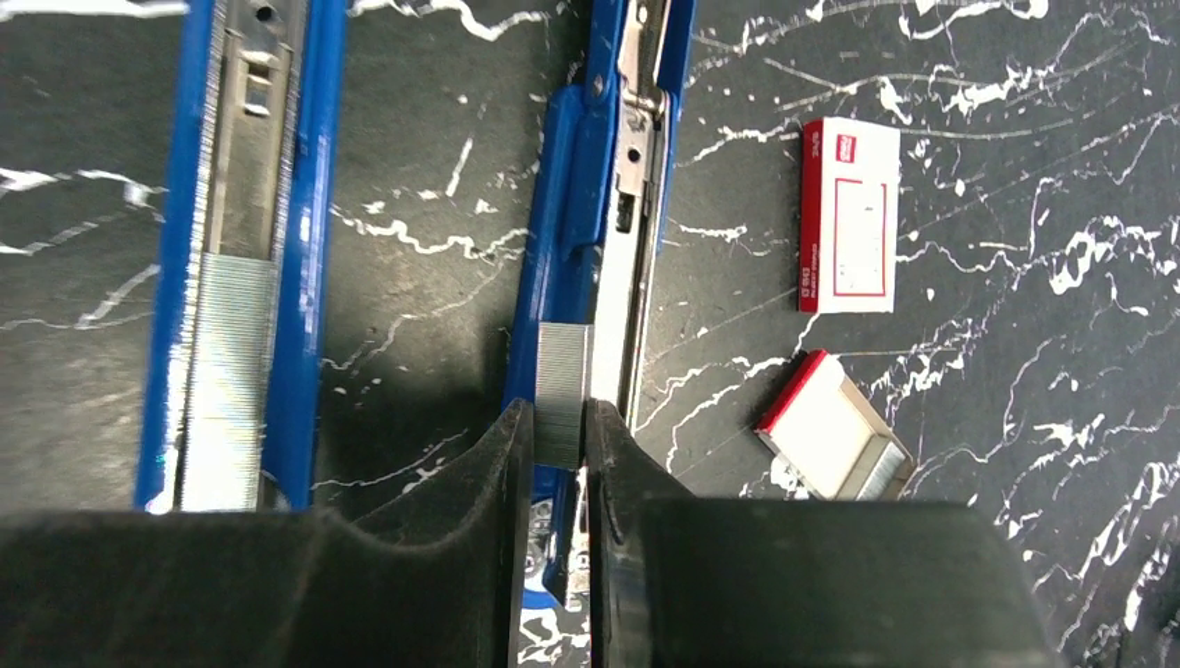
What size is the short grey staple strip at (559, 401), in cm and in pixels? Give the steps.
Physical size ≈ 3.6 cm
Edges: (555, 467), (566, 323)
Size in pixels = sqrt((566 - 555)^2 + (467 - 323)^2) = 144 px
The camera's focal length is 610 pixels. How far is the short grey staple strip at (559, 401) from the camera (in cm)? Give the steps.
Depth = focal length * physical size / size in pixels = 610 * 3.6 / 144 = 15.2 cm
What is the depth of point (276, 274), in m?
0.126
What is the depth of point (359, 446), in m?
0.160
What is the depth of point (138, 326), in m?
0.137
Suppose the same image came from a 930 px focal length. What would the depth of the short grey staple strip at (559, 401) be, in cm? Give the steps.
Depth = focal length * physical size / size in pixels = 930 * 3.6 / 144 = 23.2 cm
